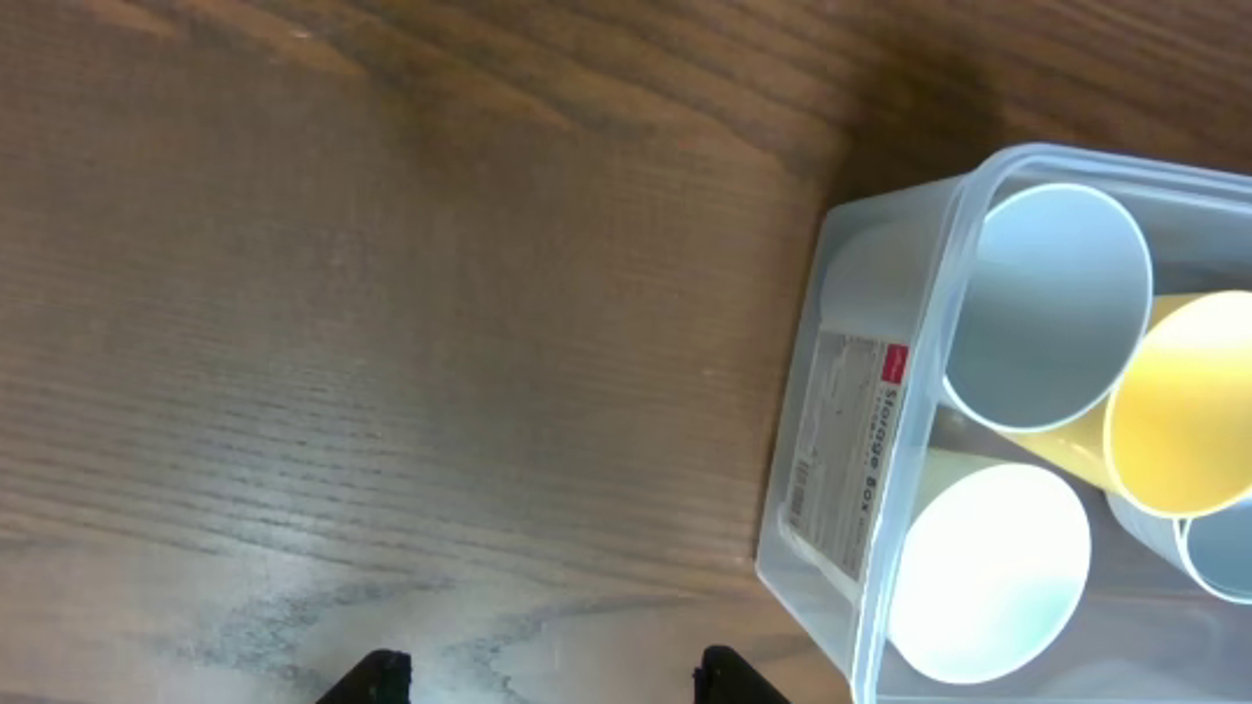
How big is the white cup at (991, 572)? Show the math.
Actual size ≈ 7.7 cm
Edges: (969, 685), (1014, 464)
Size in pixels = sqrt((1014 - 969)^2 + (685 - 464)^2) = 226 px
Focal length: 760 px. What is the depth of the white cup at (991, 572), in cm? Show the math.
Distance from the camera = focal length * actual size / size in pixels = 760 * 7.7 / 226 = 25.9 cm
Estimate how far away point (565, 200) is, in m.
0.282
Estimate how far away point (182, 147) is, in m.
0.253
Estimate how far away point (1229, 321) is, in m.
0.247
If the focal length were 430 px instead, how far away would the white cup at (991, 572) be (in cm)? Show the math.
Distance from the camera = focal length * actual size / size in pixels = 430 * 7.7 / 226 = 14.7 cm
